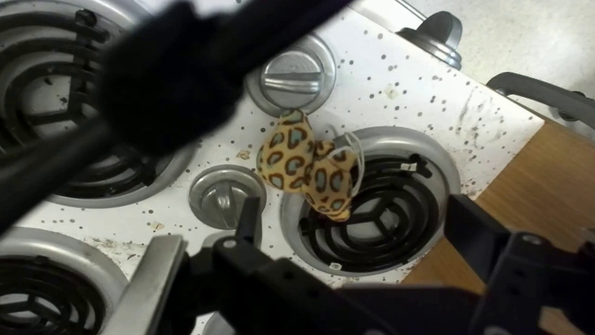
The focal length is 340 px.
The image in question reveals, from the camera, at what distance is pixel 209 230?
0.255m

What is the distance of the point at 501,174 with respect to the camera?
25.9 cm

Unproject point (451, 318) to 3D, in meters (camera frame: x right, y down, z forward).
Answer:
(0.039, 0.038, 0.086)

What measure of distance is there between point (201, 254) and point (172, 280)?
0.020m

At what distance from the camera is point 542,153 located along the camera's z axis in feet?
0.781

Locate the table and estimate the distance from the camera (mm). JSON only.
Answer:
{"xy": [367, 83], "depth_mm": 213}

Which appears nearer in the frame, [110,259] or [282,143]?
[282,143]

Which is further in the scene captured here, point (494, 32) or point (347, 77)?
point (494, 32)

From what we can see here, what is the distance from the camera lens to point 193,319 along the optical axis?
9.0cm

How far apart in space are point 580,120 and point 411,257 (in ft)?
0.566

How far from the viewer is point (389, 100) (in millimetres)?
220

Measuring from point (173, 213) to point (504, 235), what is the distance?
20.2 cm

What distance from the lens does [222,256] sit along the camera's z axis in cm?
11.4

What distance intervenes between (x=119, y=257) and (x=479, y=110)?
0.279 meters

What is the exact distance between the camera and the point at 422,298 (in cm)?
9.4

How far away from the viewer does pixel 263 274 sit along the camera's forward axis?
10.0cm

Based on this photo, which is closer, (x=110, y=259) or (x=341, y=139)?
(x=341, y=139)

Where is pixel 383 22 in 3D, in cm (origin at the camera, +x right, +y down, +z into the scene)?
(8.5, -14.2, 33.4)
